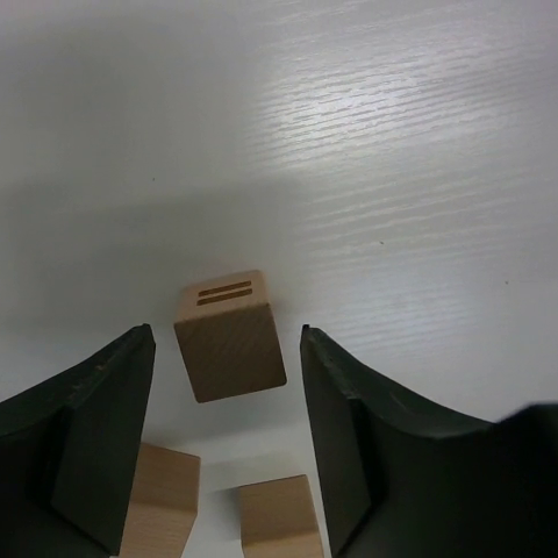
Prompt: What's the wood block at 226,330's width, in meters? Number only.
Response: 0.028

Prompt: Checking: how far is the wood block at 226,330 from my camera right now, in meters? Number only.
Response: 0.133

